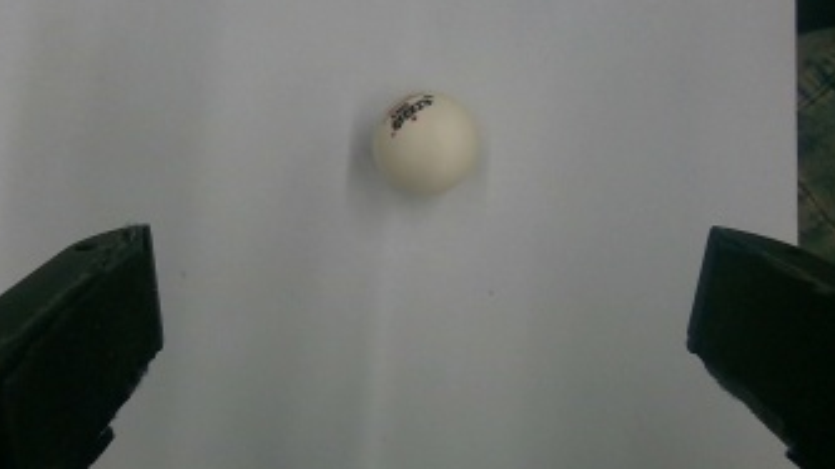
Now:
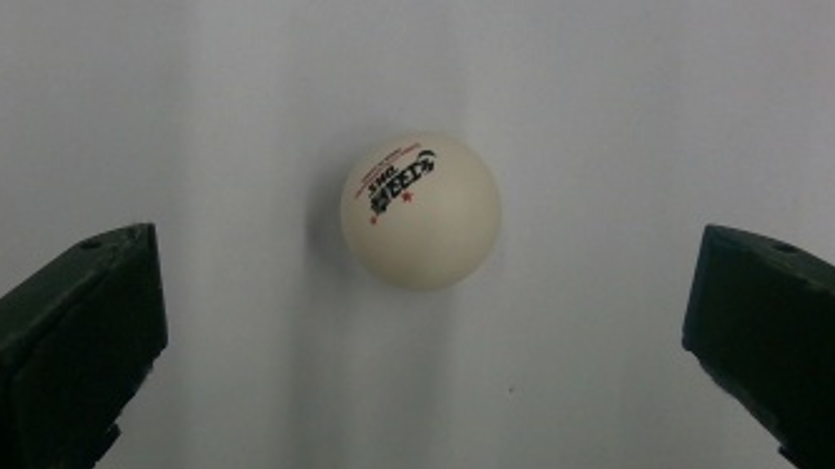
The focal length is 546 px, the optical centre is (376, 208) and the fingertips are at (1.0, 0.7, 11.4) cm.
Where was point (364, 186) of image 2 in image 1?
[388, 116]
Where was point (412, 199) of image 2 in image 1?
[418, 120]
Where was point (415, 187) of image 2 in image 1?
[419, 113]
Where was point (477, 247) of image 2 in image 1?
[461, 160]
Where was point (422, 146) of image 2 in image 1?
[426, 93]
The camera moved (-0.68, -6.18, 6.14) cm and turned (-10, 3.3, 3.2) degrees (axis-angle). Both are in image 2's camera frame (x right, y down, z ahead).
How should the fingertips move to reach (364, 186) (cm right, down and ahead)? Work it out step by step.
In image 1: (388, 116)
Lens distortion: small
With the camera's turn undone = (388, 116) rotated by (10, -3.3, -3.2) degrees = (348, 14)
Disparity in y = 14 - 186 = -172 px
Pixels from centre = 14 - 208 = -194 px
Depth = (focal length · move down - pixels from centre · move ahead) / disparity = (546 · (-6.18) - (-194) · 6.14) / (-172) = (-3374.28 - (-1191.16)) / (-172) = -2183.12 / (-172) = 12.7 cm
Right of the camera = (x - centre x) · depth / focal length = (364 - 376) · 12.7 / 546 = -0.3 cm
Down from the camera = (y - centre y) · depth / focal length = (186 - 208) · 12.7 / 546 = -0.5 cm
From the fingertips = (right, down, depth) - fingertips = (-0.3, -0.5, 12.7) - (1.0, 0.7, 11.4) = (-1.3, -1.2, 1.3) cm
Between the fingers? no
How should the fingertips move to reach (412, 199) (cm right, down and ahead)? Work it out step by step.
In image 1: (418, 120)
Lens distortion: small
With the camera's turn undone = (418, 120) rotated by (10, -3.3, -3.2) degrees = (380, 17)
Disparity in y = 17 - 199 = -182 px
Pixels from centre = 17 - 208 = -191 px
Depth = (focal length · move down - pixels from centre · move ahead) / disparity = (546 · (-6.18) - (-191) · 6.14) / (-182) = (-3374.28 - (-1172.74)) / (-182) = -2201.54 / (-182) = 12.1 cm
Right of the camera = (x - centre x) · depth / focal length = (412 - 376) · 12.1 / 546 = 0.8 cm
Down from the camera = (y - centre y) · depth / focal length = (199 - 208) · 12.1 / 546 = -0.2 cm
From the fingertips = (right, down, depth) - fingertips = (0.8, -0.2, 12.1) - (1.0, 0.7, 11.4) = (-0.2, -0.9, 0.7) cm
Between the fingers? maybe
